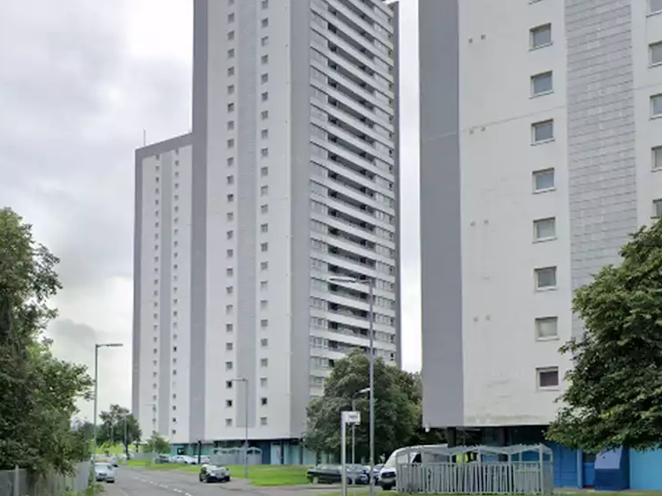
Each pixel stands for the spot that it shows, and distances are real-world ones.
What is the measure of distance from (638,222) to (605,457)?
10.8m

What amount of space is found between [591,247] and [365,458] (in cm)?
3689

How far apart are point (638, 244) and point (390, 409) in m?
44.5

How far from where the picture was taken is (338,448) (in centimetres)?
7783

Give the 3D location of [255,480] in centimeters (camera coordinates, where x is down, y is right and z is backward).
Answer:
(1575, -509, -6864)

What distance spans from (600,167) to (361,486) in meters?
21.6

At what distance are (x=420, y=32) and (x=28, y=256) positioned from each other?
31969 millimetres

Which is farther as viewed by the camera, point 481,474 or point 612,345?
point 481,474

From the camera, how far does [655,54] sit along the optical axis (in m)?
47.5

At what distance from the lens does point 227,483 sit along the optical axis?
65564 mm

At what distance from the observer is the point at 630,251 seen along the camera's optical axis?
3327 centimetres

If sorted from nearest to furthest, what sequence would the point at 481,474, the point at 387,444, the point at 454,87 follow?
the point at 481,474 < the point at 454,87 < the point at 387,444

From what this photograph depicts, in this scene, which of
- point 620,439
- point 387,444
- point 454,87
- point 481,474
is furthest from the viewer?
point 387,444

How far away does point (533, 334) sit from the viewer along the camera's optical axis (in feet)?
159

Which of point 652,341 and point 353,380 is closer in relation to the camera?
point 652,341

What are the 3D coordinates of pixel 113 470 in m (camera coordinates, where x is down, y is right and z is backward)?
(15.61, -15.21, -70.57)

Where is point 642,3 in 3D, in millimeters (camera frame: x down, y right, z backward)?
(-11347, 14421, -47760)

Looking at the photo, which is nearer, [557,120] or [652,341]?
[652,341]

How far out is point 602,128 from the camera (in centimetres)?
4807

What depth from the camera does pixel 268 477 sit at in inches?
2839

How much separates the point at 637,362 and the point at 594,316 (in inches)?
75.4

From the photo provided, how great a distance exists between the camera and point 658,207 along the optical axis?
46273 millimetres

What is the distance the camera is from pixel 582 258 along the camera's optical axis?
47.8 metres
